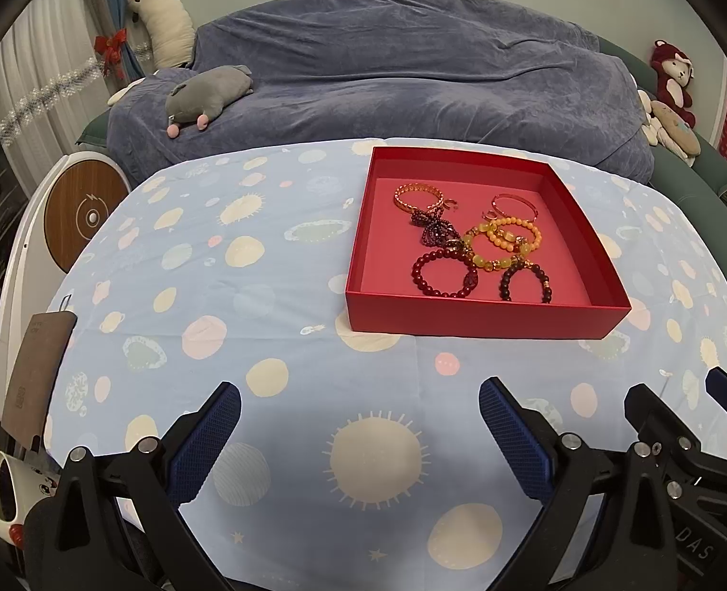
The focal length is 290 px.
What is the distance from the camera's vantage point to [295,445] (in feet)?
0.591

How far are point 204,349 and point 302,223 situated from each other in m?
0.175

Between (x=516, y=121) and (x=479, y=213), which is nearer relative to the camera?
(x=479, y=213)

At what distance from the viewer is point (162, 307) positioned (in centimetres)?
26.0

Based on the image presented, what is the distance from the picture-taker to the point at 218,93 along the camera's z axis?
78.6 cm

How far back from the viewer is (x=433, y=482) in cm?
16.0

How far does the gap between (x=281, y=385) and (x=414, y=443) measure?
106 mm

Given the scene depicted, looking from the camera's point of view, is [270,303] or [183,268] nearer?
[270,303]

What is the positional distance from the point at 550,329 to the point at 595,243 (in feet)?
0.381

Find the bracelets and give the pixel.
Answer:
(476, 245)

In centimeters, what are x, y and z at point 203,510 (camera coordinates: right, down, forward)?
(-11.4, 15.4, 14.5)

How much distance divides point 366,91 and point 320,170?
0.646 m

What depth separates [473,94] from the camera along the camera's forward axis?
802 millimetres

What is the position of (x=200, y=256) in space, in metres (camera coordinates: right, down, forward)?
(-0.189, -0.045, 0.303)

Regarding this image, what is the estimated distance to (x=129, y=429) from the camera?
0.178 meters

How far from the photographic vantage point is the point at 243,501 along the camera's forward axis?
0.501ft

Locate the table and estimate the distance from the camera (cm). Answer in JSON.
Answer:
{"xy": [262, 319], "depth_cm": 24.5}

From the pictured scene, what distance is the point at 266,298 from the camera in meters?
0.259

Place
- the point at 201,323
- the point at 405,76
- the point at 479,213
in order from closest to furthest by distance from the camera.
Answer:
the point at 201,323 < the point at 479,213 < the point at 405,76
